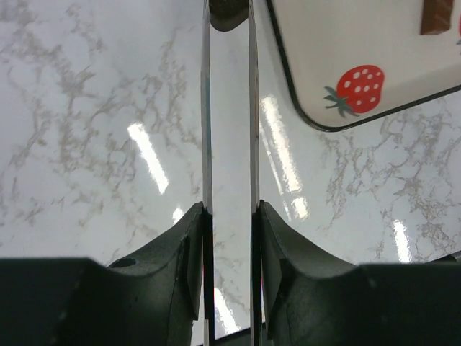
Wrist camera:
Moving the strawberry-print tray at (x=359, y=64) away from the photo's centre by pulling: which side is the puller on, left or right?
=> Right
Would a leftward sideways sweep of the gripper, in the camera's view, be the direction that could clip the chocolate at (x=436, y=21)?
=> No
